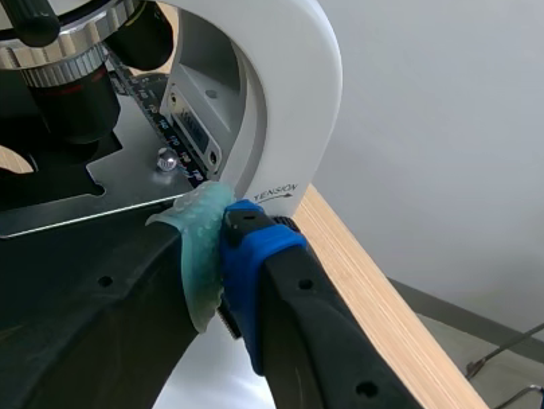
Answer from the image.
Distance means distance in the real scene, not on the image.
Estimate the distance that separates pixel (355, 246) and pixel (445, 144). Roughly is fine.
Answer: 0.75 m
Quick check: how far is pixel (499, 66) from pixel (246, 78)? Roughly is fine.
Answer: 1.01 m
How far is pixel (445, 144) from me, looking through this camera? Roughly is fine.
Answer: 1.17 m
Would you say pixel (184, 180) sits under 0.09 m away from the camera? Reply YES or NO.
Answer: NO
